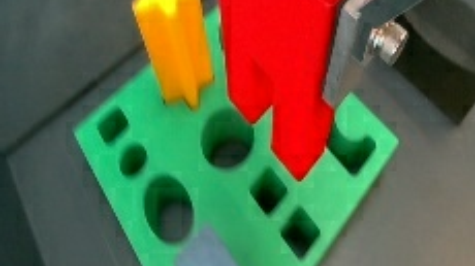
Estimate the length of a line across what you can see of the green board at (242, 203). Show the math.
Physical size ≈ 24.2 cm
Edge pixels: (102, 107), (321, 258)
Size in pixels = √((321 - 102)² + (258 - 107)²) = 266 px
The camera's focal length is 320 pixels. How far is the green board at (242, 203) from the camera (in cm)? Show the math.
Depth = focal length · physical size / size in pixels = 320 · 24.2 / 266 = 29.1 cm
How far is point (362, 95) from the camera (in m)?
0.397
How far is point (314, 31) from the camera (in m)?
0.119
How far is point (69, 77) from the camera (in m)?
0.390
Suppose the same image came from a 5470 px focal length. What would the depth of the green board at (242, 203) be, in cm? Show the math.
Depth = focal length · physical size / size in pixels = 5470 · 24.2 / 266 = 497.6 cm
